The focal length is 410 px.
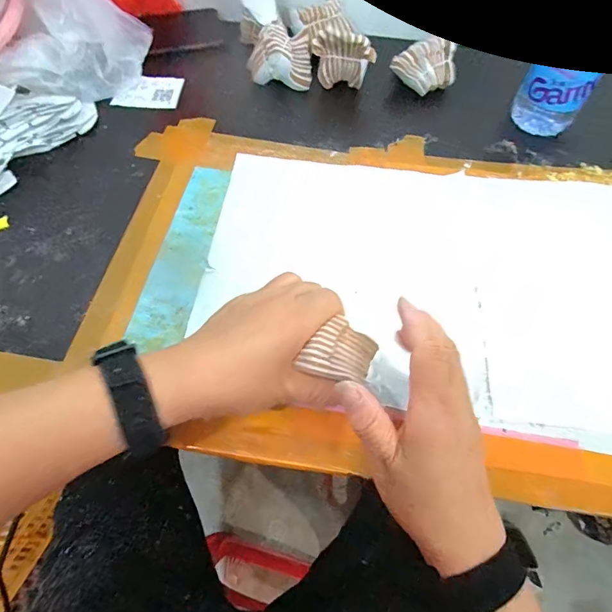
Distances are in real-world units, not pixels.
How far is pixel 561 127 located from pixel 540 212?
0.144m

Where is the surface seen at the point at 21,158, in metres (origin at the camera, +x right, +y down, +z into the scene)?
(-0.313, -0.163, 0.448)

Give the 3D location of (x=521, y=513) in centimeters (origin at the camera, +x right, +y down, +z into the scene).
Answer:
(50.0, 48.1, 94.4)

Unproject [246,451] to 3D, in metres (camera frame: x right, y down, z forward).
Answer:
(-0.046, 0.114, 0.318)

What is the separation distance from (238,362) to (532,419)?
0.241 metres

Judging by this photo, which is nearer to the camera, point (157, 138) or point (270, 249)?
point (270, 249)

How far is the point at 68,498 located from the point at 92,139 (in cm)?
42.2

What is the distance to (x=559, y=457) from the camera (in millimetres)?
316

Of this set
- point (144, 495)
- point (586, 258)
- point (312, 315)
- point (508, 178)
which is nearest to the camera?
point (312, 315)

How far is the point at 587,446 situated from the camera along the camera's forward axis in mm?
317

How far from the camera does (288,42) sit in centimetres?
49.4

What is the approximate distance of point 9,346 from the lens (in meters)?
0.352

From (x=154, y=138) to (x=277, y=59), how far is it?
0.178 m

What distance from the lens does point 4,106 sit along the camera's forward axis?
446 mm

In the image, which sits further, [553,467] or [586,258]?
[586,258]

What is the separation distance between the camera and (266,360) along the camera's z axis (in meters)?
0.266

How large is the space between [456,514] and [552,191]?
1.218ft

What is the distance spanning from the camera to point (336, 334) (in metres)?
0.289

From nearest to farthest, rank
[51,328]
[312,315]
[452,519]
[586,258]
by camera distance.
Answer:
1. [452,519]
2. [312,315]
3. [51,328]
4. [586,258]

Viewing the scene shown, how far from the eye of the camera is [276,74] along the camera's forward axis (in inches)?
20.19

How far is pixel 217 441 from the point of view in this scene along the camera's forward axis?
12.50 inches

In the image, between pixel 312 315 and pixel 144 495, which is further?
pixel 144 495

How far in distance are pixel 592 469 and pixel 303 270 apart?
285 millimetres
